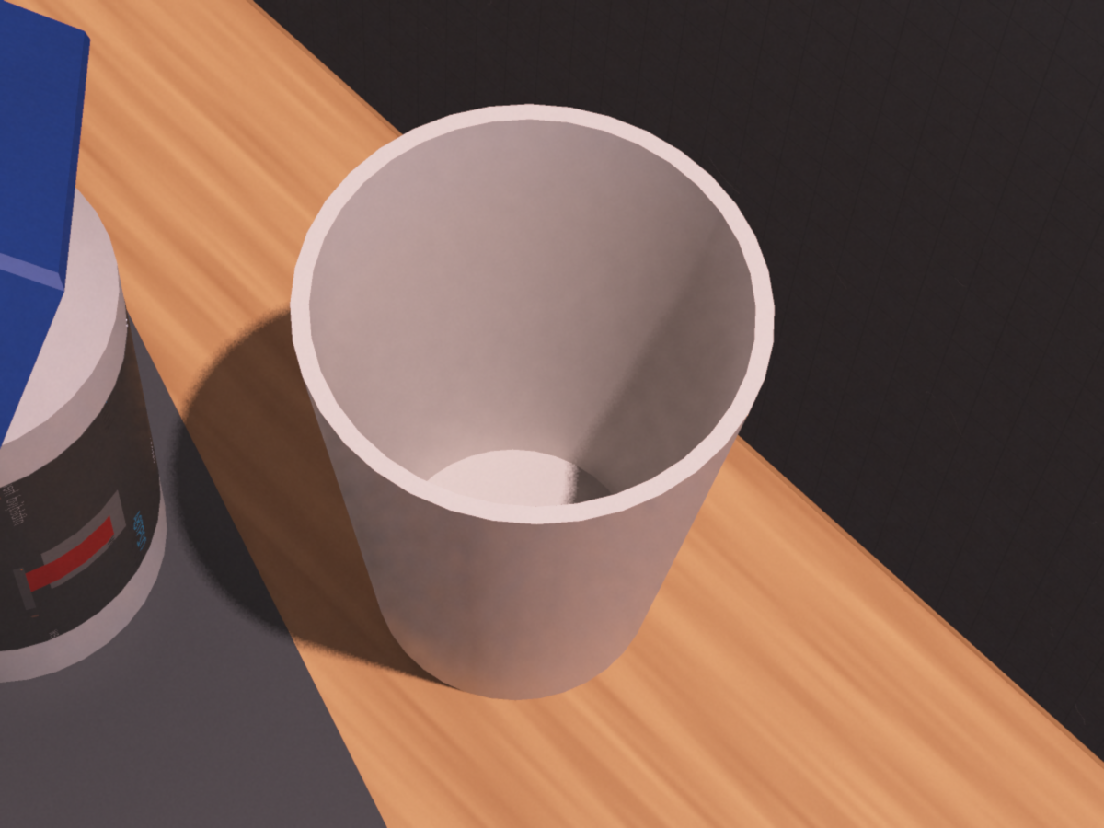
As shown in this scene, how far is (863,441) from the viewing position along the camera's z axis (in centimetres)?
87.3

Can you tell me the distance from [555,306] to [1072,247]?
262 millimetres

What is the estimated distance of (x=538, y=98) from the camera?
2.924 feet

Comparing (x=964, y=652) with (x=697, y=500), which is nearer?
(x=697, y=500)

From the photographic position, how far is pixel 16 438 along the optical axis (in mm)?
424

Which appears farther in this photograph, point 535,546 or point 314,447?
point 314,447

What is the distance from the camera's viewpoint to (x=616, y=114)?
33.70 inches

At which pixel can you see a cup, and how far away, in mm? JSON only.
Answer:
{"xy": [527, 381], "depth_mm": 507}

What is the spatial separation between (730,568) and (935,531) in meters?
0.366

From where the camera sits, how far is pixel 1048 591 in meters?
0.842

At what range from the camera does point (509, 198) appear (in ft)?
1.513

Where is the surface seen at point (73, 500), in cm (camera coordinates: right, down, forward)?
(-8.2, 1.5, 45.3)

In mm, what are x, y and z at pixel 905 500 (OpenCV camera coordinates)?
(118, 29, 877)

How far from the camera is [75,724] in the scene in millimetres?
499

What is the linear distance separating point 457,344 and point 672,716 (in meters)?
0.083

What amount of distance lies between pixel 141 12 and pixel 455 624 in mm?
182

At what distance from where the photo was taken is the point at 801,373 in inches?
34.45
